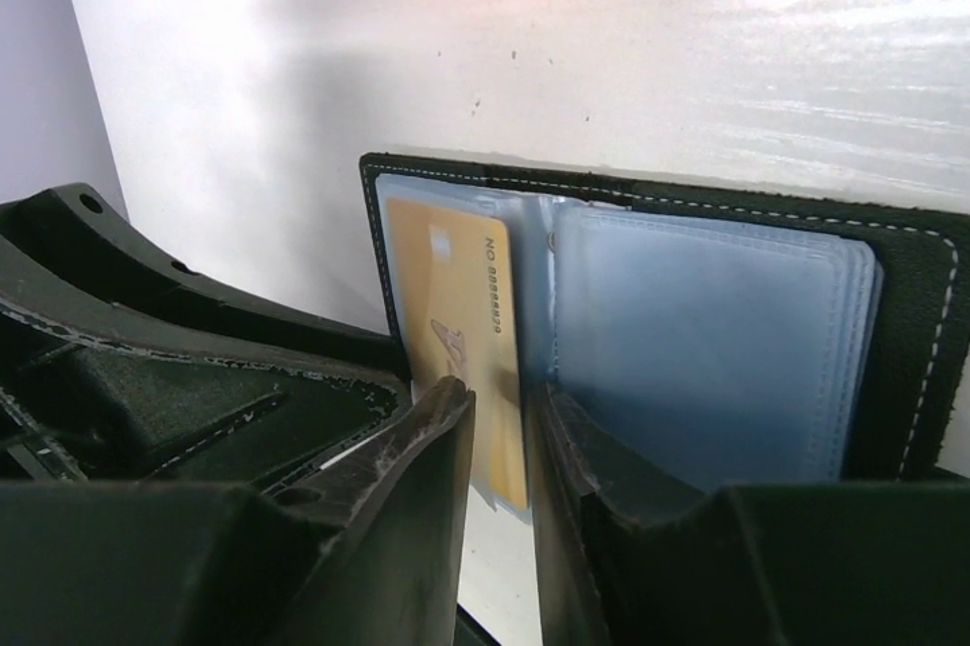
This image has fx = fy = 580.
To center the gripper on the gold credit card located at [447, 242], go left or right? Reply in plain English.

From the hand's current position, the gold credit card located at [447, 242] is to the left.

Tell me how much farther the gripper must advance to line up with the gold credit card located at [447, 242]. Reply in plain English.

The forward offset of the gold credit card located at [447, 242] from the gripper's fingertips along the approach axis is 3.5 cm.

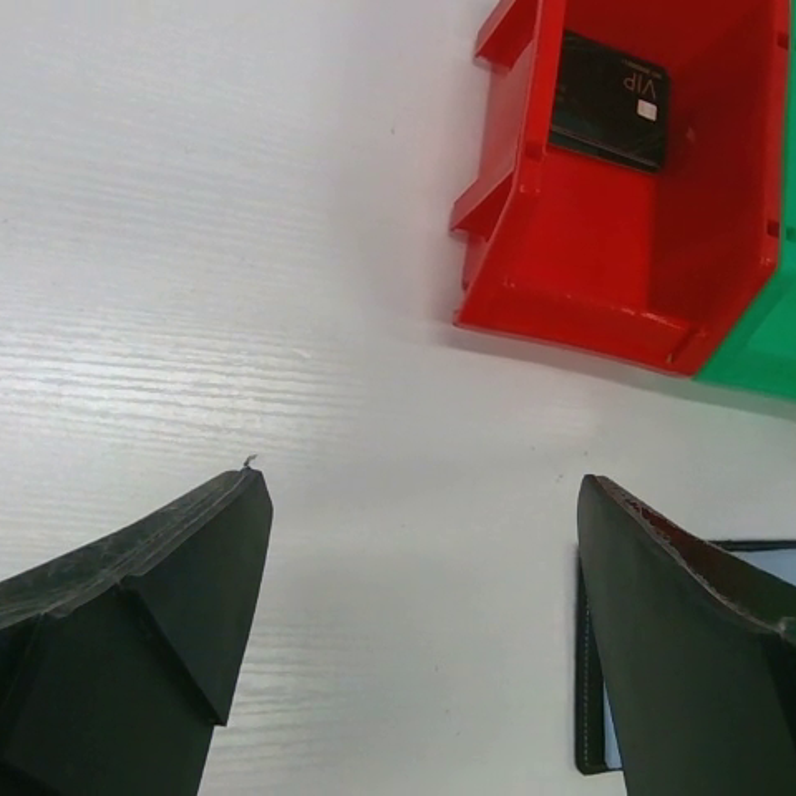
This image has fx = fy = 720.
To center the gripper on the black card located at [611, 87], go left or right? Reply in plain English.

From the hand's current position, the black card located at [611, 87] is to the right.

Tell me how much farther the gripper must advance to line up with the black card located at [611, 87]. Reply in plain English.

The forward offset of the black card located at [611, 87] from the gripper's fingertips along the approach axis is 27.3 cm.

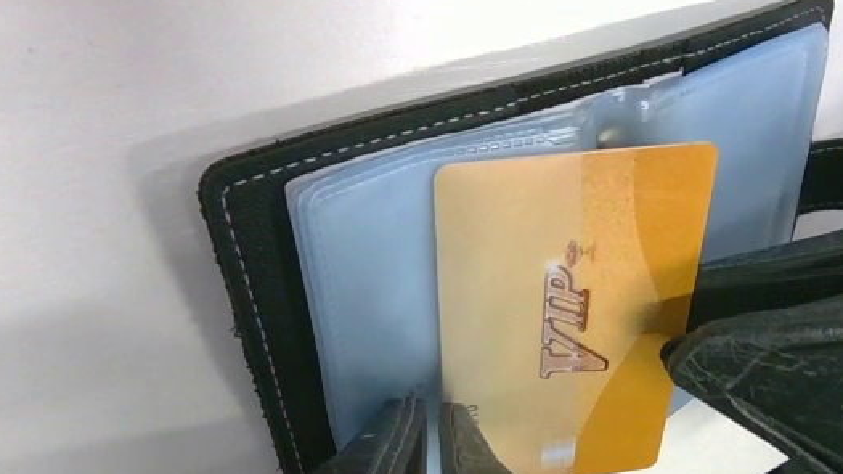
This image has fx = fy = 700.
To center the gripper on the gold credit card located at [570, 230], go left or right? Reply in plain English.

From the hand's current position, the gold credit card located at [570, 230] is to the right.

Tell me how much farther the gripper must advance to line up with the card holder located at [244, 182]. Reply in plain English.

The forward offset of the card holder located at [244, 182] from the gripper's fingertips along the approach axis is 0.9 cm.

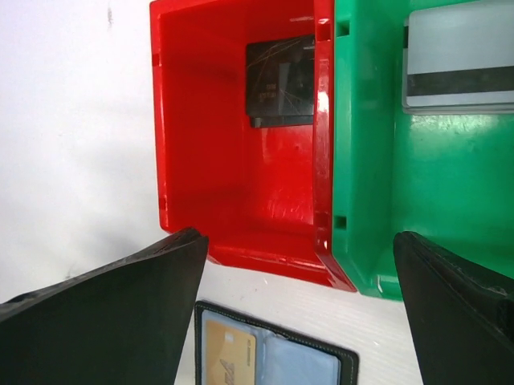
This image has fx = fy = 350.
To center the gripper on the card holder located at [250, 352], go left or right? Reply in plain English.

From the hand's current position, the card holder located at [250, 352] is to the left.

Tell me how much farther the gripper must advance to line up with the gold credit card located at [230, 342]. Reply in plain English.

The forward offset of the gold credit card located at [230, 342] from the gripper's fingertips along the approach axis is 1.0 cm.

